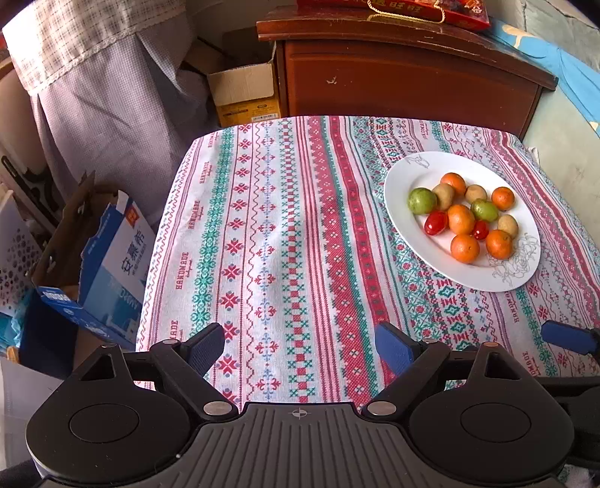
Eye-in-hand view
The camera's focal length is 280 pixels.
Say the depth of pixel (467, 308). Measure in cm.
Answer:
22.4 cm from the camera.
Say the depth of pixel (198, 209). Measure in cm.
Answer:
30.0 cm from the camera.
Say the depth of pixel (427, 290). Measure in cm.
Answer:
23.8 cm from the camera.
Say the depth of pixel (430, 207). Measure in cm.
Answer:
26.0 cm from the camera.
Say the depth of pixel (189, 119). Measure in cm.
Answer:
47.4 cm from the camera.
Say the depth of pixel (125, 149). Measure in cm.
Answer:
42.8 cm from the camera.
